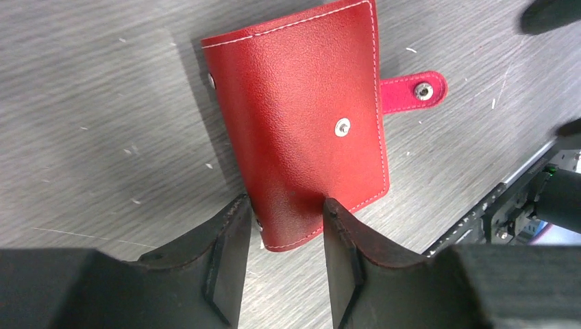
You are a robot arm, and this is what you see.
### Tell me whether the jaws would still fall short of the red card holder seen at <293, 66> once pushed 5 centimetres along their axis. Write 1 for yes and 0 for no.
0

